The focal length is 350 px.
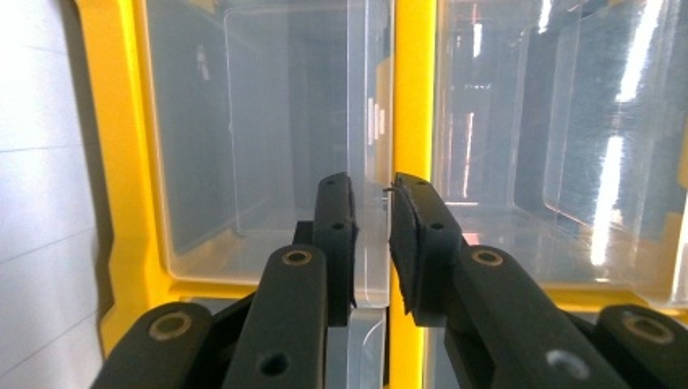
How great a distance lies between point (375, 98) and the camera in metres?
0.091

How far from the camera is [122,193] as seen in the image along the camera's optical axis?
0.120 meters

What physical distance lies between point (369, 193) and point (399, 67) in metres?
0.034

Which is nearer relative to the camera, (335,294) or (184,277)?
(335,294)

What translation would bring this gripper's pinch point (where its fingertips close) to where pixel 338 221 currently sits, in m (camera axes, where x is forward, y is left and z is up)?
(-0.034, 0.010, 0.001)

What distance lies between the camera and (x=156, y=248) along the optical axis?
120 millimetres

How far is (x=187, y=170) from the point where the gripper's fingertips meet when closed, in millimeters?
65

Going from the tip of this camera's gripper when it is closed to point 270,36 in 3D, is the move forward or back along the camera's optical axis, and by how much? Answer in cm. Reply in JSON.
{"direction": "forward", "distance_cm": 3.6}

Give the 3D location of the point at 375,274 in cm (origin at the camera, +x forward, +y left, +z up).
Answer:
(9.7, -0.9, -2.2)

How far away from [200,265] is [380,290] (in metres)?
0.067

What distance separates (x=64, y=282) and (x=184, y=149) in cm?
5.9

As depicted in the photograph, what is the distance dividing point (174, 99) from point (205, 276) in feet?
0.193

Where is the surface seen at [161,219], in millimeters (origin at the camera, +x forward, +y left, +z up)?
(115, 59, -8)

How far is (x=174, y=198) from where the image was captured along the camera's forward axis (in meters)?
0.114

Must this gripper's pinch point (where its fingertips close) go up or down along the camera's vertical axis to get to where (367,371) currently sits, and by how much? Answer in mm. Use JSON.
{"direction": "down", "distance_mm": 46}

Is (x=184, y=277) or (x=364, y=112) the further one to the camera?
(x=184, y=277)

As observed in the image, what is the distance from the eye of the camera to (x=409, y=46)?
0.090m

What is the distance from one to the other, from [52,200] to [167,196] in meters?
0.039

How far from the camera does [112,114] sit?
4.53 inches

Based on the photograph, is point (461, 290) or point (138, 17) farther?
point (138, 17)

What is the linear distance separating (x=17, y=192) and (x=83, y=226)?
2.5 centimetres

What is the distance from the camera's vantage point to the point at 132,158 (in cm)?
11.7

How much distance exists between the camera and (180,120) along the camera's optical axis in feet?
0.380

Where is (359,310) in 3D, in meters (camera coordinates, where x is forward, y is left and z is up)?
(0.100, -0.005, -0.033)

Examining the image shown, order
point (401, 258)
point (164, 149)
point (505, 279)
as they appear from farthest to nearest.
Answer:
point (164, 149), point (401, 258), point (505, 279)

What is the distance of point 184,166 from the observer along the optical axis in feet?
0.392

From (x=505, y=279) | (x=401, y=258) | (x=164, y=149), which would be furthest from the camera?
(x=164, y=149)
